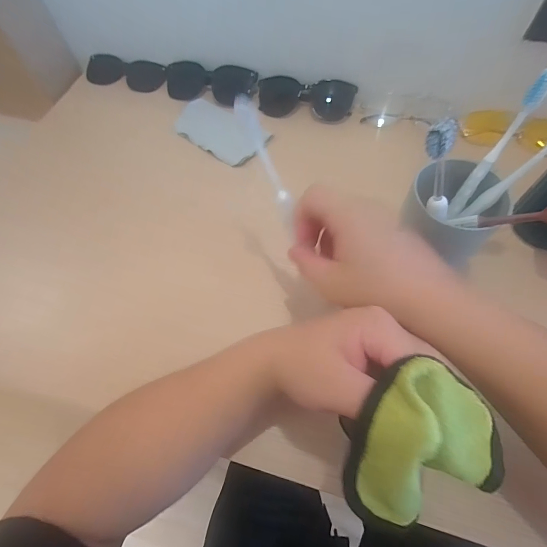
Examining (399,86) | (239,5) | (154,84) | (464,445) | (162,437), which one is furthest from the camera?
(239,5)

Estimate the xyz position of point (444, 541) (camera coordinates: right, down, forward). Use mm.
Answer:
(233, 366, 445)

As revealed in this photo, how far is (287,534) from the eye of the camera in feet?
1.575

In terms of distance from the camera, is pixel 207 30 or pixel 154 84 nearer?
pixel 154 84

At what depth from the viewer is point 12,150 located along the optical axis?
0.458 metres

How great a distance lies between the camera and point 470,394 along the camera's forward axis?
176mm

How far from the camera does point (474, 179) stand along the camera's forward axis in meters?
0.298

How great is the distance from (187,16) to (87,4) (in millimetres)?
159

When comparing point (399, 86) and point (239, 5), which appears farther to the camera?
point (239, 5)

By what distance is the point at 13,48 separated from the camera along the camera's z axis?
0.463m

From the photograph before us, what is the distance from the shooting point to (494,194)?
288 mm

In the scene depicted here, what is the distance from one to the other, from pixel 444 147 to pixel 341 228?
84 mm

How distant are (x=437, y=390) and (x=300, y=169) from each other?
0.352 metres

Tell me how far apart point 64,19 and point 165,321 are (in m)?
0.757

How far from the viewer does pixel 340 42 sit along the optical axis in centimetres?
48.9

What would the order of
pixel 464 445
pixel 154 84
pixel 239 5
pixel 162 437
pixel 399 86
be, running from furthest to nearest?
1. pixel 239 5
2. pixel 154 84
3. pixel 399 86
4. pixel 162 437
5. pixel 464 445

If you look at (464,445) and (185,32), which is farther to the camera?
(185,32)

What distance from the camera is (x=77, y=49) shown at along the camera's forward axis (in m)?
0.531

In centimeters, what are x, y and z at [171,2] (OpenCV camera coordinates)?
(-17.3, -46.0, 55.4)

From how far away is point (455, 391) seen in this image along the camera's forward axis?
170mm

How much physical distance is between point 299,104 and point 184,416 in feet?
1.421

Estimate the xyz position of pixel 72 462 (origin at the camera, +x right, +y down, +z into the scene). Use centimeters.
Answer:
(-15.1, 14.2, 24.5)

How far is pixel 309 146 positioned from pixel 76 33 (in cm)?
42.1
